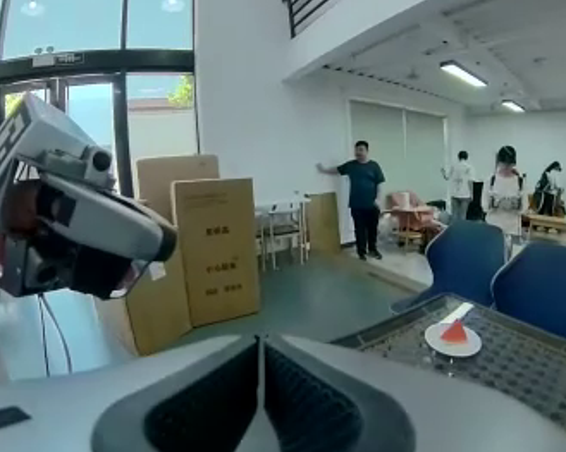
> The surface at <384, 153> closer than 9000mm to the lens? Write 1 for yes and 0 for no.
1
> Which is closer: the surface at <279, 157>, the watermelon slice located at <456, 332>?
That's the watermelon slice located at <456, 332>.
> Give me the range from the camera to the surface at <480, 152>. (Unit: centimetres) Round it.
Roughly 511cm from the viewpoint.
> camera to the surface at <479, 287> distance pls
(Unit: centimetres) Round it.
Roughly 109cm.
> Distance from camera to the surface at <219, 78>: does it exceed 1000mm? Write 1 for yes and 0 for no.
1
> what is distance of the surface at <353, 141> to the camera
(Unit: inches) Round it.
Maybe 161in.
